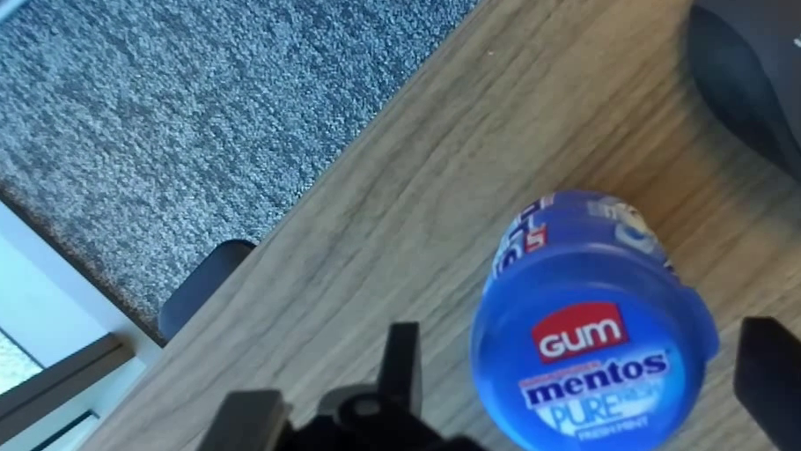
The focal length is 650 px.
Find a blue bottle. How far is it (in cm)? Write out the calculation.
Location: (586, 371)
Endpoints: (483, 406), (672, 268)
Apparent span = √((672 − 483)² + (406 − 268)²) = 234 px
Actual span ≈ 5.5 cm
Depth = focal length × actual span ÷ apparent span = 650 × 5.5 ÷ 234 = 15.3 cm
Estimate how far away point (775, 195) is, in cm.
21.9
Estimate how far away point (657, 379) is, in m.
0.14
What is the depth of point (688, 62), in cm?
21.2
